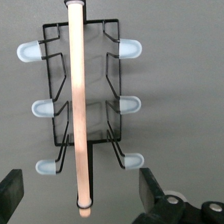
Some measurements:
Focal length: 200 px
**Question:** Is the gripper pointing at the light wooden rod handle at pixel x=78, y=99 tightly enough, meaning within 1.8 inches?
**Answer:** No

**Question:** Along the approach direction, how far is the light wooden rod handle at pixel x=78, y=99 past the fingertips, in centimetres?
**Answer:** Something like 4.3 centimetres.

